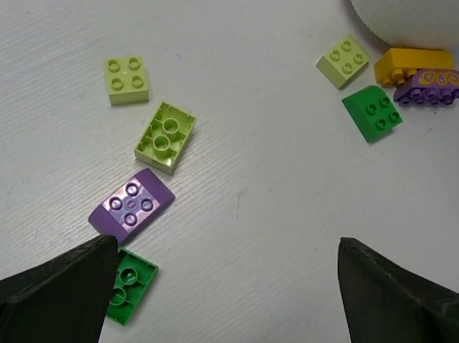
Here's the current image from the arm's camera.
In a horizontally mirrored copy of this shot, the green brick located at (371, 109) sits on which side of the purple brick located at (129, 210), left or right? left
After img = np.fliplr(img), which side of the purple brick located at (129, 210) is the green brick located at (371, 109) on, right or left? left
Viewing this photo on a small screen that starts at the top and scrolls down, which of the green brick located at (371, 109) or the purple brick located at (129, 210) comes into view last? the purple brick
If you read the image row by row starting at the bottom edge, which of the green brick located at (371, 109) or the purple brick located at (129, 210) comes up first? the purple brick
